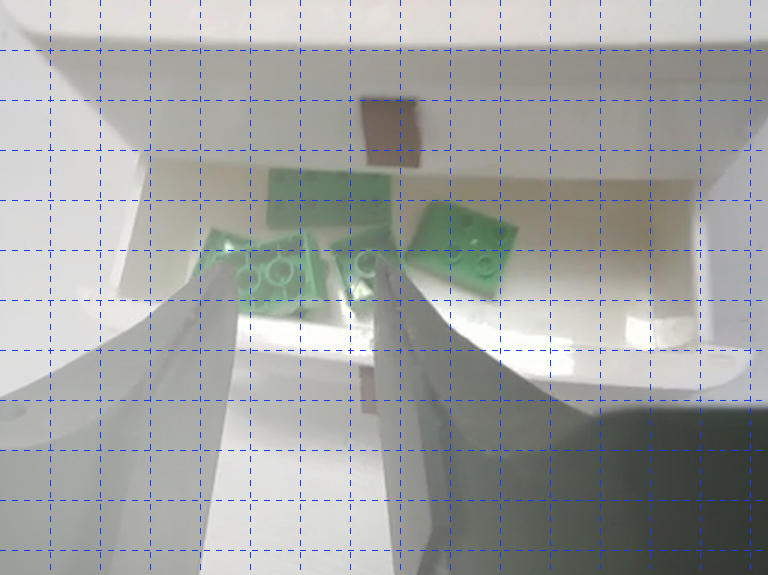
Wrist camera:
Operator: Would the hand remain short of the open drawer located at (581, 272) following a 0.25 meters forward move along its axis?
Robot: No
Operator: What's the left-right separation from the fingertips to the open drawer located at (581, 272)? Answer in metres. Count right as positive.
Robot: 0.122
